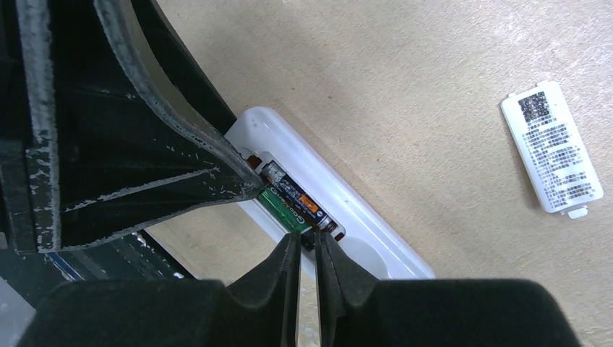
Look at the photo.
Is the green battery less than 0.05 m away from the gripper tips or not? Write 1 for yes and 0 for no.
1
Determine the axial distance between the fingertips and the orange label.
About 0.013 m.
